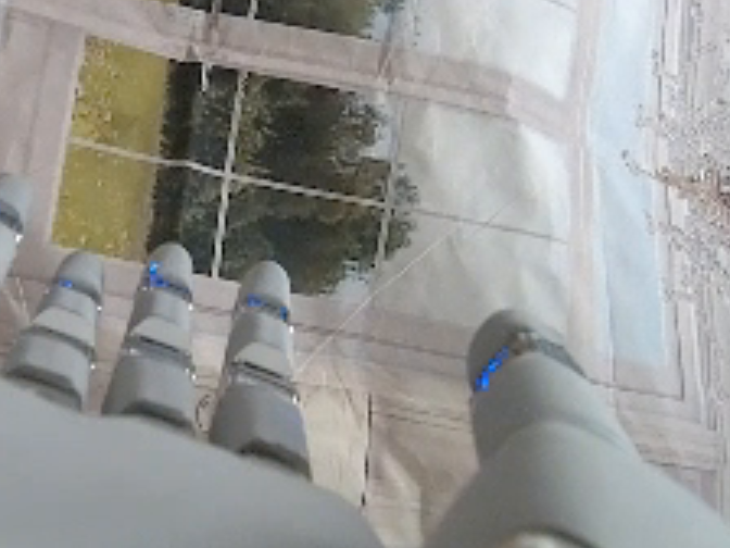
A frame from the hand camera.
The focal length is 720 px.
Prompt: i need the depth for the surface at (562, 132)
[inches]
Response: 25.9 inches.

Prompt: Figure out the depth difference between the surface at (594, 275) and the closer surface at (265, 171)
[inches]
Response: 4.1 inches.

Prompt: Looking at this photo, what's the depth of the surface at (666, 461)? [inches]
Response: 26.8 inches.

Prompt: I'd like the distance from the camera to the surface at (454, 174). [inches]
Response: 23.6 inches.

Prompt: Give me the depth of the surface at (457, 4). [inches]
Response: 24.1 inches.

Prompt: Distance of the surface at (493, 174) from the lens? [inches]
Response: 24.1 inches.

